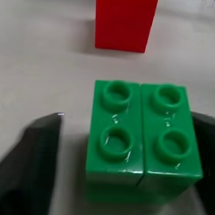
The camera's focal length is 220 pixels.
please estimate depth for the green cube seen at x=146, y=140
0.072 metres
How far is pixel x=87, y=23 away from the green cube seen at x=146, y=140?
0.108 metres
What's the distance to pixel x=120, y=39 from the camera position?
0.134 metres
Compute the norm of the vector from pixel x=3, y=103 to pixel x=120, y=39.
0.076 metres
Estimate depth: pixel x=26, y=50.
0.134 metres
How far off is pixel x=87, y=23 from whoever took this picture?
0.152 metres
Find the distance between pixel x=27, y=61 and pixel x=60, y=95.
0.032 metres
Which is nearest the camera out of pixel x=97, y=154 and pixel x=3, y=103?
pixel x=97, y=154
